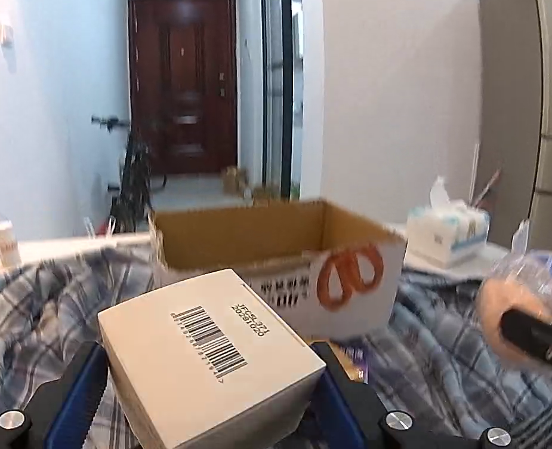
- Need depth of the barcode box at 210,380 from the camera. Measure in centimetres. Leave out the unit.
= 8.6
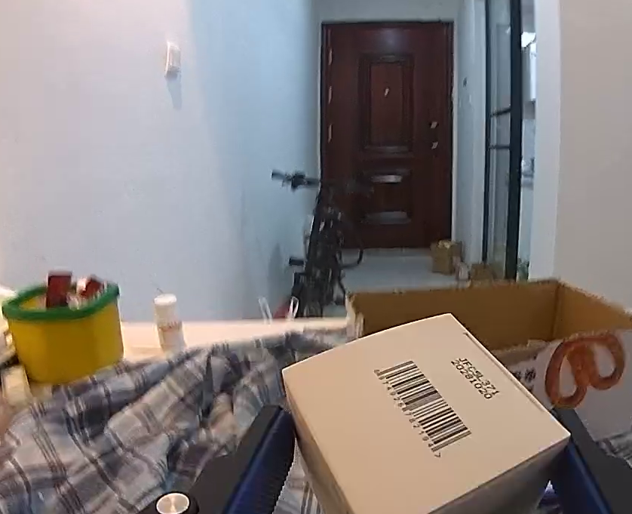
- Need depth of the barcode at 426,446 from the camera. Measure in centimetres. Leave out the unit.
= 8.6
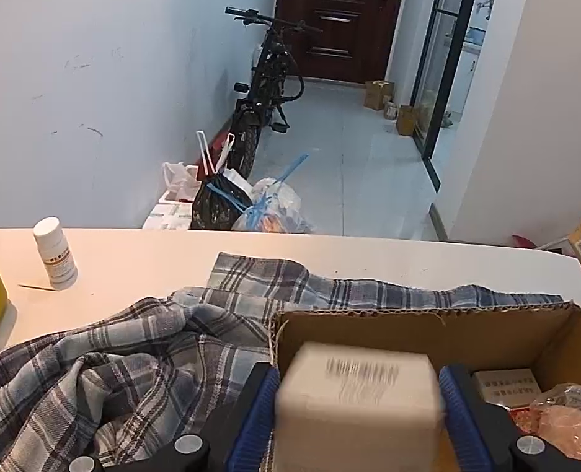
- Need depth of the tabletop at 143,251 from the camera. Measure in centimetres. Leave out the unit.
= 37.3
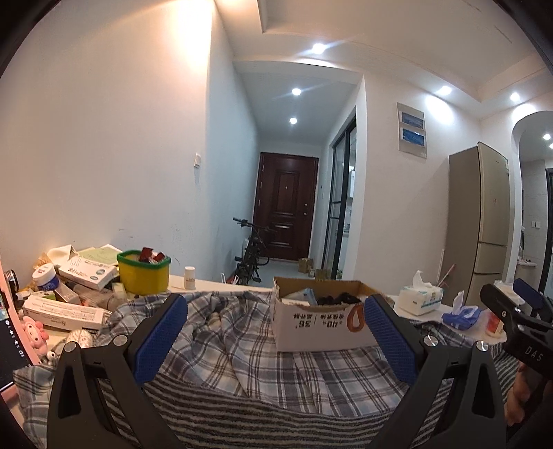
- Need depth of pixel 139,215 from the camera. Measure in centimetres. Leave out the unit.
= 81.6
